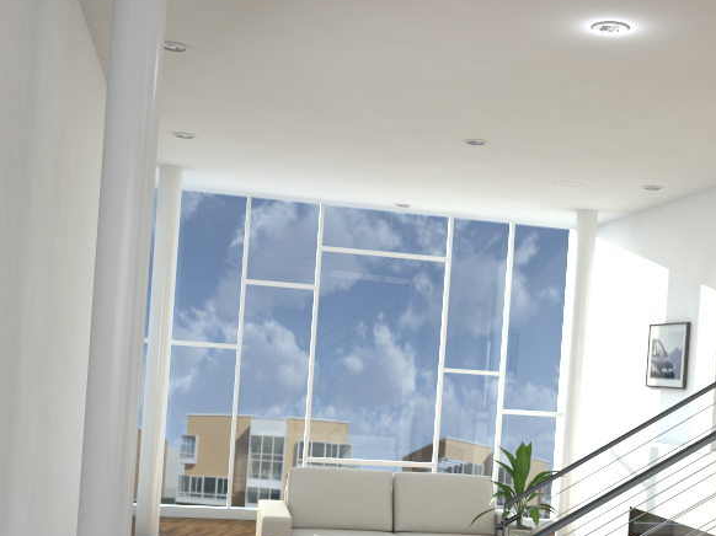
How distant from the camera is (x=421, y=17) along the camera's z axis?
3845 millimetres

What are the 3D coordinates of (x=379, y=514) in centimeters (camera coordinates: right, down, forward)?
(13, 147, 643)

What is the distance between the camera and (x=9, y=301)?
2942 mm

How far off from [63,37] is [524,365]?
219 inches

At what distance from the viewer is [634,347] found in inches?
291

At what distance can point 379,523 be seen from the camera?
6.41 m

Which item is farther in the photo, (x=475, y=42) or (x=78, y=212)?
(x=78, y=212)

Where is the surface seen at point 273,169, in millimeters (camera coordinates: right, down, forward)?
(-525, -617, 7052)

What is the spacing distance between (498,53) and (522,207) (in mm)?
3656

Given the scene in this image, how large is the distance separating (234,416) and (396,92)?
393 cm

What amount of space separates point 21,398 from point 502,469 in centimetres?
576

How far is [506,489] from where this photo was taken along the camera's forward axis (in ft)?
17.7

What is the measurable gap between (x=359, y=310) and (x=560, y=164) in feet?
8.82

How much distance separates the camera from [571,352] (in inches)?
297

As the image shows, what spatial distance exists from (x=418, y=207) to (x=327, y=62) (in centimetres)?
371

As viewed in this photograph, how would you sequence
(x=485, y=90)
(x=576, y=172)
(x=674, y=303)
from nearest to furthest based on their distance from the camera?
(x=485, y=90)
(x=576, y=172)
(x=674, y=303)

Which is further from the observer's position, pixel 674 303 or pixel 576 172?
pixel 674 303

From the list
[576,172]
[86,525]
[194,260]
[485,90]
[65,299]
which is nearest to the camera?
[86,525]

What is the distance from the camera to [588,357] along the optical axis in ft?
27.1

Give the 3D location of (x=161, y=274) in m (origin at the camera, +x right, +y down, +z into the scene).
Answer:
(-1.25, 0.05, 7.16)

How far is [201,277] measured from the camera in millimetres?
8239

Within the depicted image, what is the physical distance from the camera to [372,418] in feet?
27.4

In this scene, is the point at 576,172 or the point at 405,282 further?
the point at 405,282
